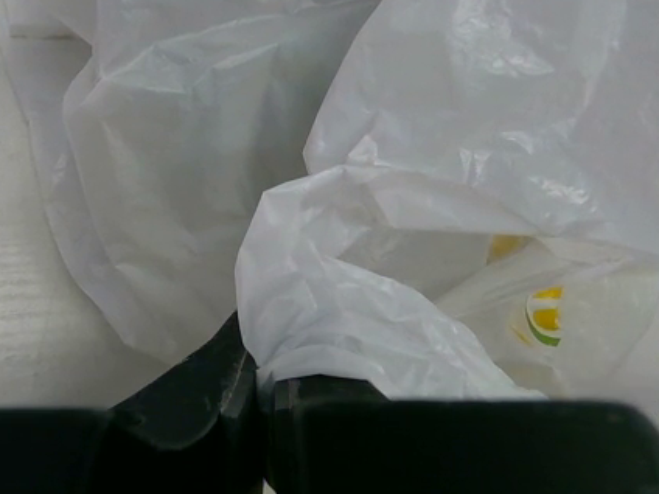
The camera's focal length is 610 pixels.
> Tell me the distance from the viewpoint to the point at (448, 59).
Approx. 0.132 metres.
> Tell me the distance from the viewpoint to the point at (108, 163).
Approx. 0.166 metres.
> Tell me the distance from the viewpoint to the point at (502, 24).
Approx. 0.135 metres.
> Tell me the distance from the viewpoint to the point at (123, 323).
Approx. 0.190 metres.
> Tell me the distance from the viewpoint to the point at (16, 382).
Approx. 0.182 metres.
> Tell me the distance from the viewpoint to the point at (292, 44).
Approx. 0.169 metres.
